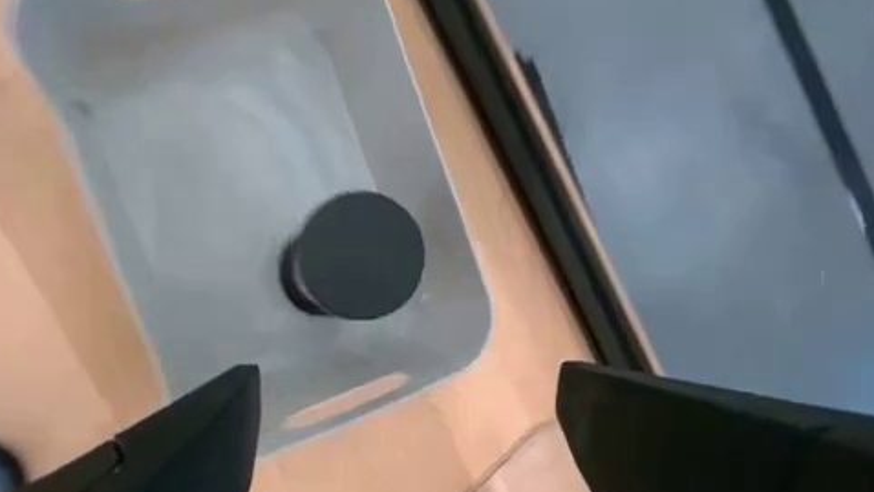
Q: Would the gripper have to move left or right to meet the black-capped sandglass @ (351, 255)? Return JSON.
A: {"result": "left"}
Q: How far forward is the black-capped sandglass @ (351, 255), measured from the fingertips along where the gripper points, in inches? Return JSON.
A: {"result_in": 4.3}
